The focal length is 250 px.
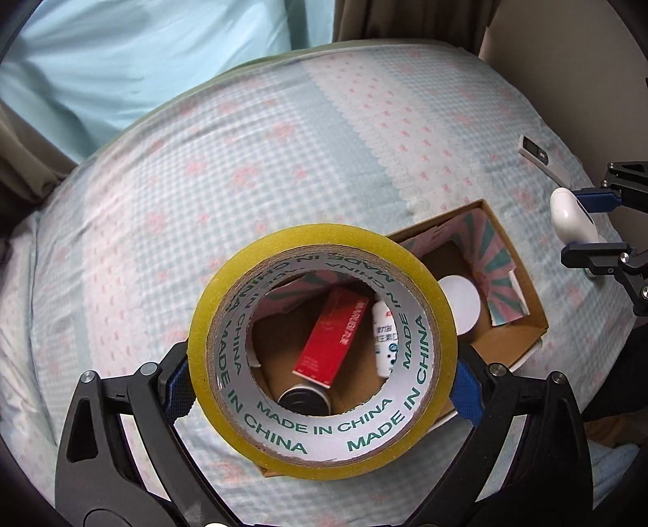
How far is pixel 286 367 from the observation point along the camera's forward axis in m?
0.276

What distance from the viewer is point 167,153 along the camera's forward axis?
42.1 centimetres

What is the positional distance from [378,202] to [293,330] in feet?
0.701

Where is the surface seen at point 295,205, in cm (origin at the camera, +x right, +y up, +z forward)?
(-4.2, 6.7, 35.8)

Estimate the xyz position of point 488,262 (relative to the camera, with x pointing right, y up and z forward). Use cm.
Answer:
(20.1, -1.3, 25.8)

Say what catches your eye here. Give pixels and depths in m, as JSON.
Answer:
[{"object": "red carton", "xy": [332, 335], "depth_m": 0.253}, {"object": "cardboard box", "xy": [527, 320], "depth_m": 0.211}]

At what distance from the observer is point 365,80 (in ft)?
1.544

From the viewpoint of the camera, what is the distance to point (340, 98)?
0.446 metres

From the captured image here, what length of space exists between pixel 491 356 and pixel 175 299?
0.421 m

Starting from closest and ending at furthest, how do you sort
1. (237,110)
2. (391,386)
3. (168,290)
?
(391,386) → (168,290) → (237,110)

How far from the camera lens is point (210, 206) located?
0.366 metres

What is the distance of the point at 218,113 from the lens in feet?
1.471

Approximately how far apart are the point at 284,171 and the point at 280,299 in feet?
0.706

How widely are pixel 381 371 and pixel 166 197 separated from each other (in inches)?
17.14

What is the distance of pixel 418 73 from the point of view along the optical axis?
0.489m

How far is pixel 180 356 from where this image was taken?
8.0cm

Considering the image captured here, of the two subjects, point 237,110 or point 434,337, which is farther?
point 237,110

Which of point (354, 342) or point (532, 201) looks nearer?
point (354, 342)
